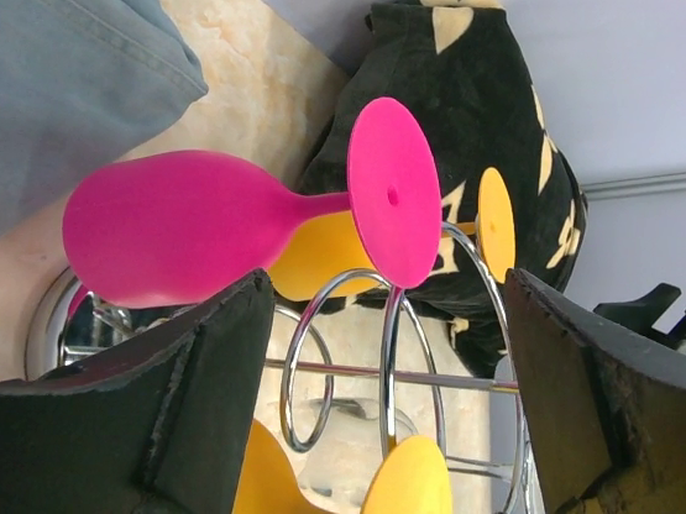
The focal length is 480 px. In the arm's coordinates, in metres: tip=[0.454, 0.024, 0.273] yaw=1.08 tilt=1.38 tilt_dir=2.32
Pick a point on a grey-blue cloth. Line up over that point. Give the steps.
Grey-blue cloth: at (92, 72)
Going straight down, the gripper lands at: (17, 324)
Error right in the picture ≈ -0.013 m (measured in the arm's xy plane; from this camera angle, the point appears right of the landing spot)
Error up in the picture ≈ 0.145 m
Picture right, in the arm's axes = (cos(yaw), sin(yaw)) = (cos(1.08), sin(1.08)) = (0.471, 0.882)
Picture up, in the arm's axes = (-sin(yaw), cos(yaw)) = (-0.882, 0.471)
Move = error right × picture right + error up × picture up = -0.013 × (0.471, 0.882) + 0.145 × (-0.882, 0.471) = (-0.134, 0.057) m
New position = tip + move = (0.454, 0.024) + (-0.134, 0.057) = (0.320, 0.081) m
Distance to move = √((-0.134)² + 0.057²) = 0.146 m
Already lined up (within 0.02 m)? 0.146 ≥ 0.02, so no
